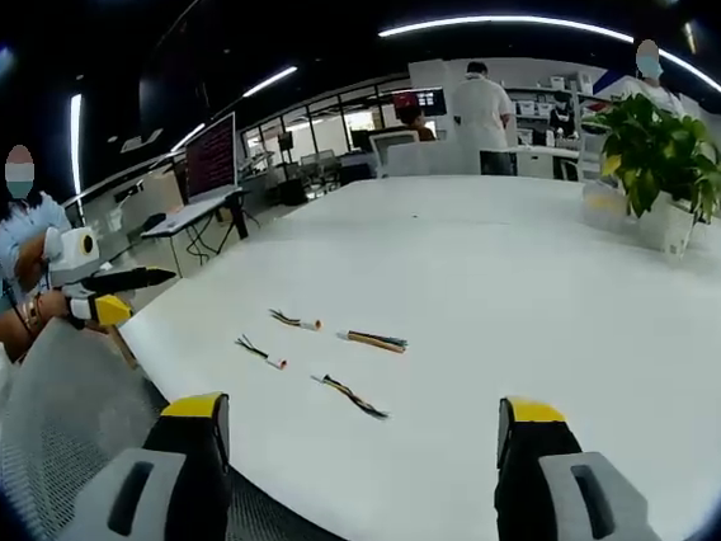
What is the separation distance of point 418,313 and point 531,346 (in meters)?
0.138

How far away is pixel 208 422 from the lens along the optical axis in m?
0.075

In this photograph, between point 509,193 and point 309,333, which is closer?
point 309,333

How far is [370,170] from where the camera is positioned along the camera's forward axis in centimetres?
412.2

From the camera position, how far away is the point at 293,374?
259 mm

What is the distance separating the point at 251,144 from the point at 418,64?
394.0 cm

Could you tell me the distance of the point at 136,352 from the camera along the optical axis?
1.087 ft

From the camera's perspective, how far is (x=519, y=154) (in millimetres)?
2209

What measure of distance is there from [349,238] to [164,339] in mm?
425

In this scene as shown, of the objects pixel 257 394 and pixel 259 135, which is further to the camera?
pixel 259 135

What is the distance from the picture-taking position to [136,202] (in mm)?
3685

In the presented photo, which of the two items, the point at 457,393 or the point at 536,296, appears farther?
the point at 536,296

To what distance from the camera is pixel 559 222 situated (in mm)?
468

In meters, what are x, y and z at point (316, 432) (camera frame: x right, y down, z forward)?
(-0.037, 0.136, 0.194)

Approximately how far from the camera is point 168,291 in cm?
53.8

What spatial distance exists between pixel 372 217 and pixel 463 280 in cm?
37.5

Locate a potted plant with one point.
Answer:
(667, 151)

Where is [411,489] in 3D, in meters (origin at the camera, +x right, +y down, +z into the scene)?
(0.036, 0.150, 0.136)
